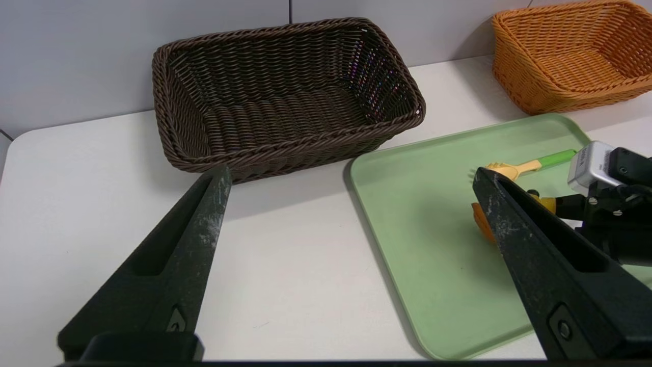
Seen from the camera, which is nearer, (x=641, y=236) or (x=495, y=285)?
(x=641, y=236)

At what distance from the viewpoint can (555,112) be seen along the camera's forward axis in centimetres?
51.8

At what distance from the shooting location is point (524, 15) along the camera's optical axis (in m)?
0.54

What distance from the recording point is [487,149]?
0.48 metres

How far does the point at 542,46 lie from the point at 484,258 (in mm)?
441

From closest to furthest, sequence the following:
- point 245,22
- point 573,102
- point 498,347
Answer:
point 498,347
point 245,22
point 573,102

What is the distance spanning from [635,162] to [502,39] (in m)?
0.32

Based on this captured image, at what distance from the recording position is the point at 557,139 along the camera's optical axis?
1.650 ft

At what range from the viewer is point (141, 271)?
74 millimetres

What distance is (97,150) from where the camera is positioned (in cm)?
44.5

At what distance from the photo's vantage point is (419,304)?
0.36 metres

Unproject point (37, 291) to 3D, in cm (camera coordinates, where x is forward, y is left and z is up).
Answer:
(34.7, 30.7, -11.3)

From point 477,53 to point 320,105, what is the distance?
326 mm

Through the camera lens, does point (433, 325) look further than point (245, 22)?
No

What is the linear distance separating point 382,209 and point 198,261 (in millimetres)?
349

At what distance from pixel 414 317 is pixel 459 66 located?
451 millimetres

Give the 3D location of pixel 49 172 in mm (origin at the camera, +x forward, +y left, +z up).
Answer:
(422, 359, 18)

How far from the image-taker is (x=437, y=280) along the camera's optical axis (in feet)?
1.24

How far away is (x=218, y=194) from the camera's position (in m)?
0.11

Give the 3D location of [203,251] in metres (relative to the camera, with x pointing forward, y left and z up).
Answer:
(0.093, 0.035, -0.019)

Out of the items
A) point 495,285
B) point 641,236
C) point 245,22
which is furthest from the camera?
point 245,22

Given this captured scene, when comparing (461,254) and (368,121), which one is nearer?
(461,254)

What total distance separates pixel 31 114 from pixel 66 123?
38 millimetres
